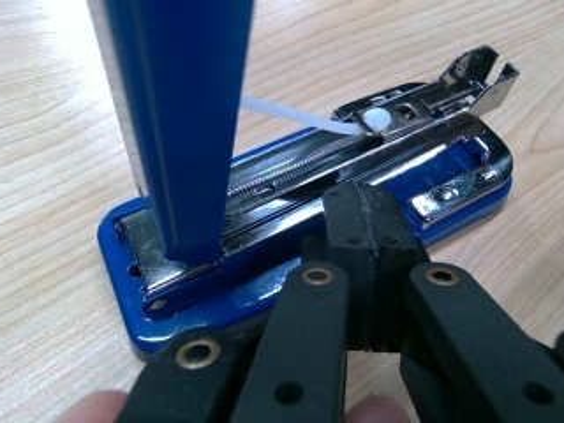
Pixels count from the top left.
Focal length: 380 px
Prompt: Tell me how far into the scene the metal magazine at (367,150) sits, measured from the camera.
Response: 11.3 centimeters

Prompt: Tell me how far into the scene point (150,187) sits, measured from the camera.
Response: 7.3 centimeters

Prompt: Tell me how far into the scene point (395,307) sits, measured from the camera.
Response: 7.5 centimeters

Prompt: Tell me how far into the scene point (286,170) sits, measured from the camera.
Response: 11.1 centimeters

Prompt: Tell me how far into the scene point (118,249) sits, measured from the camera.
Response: 11.1 centimeters

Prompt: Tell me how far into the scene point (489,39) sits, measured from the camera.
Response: 19.1 centimeters

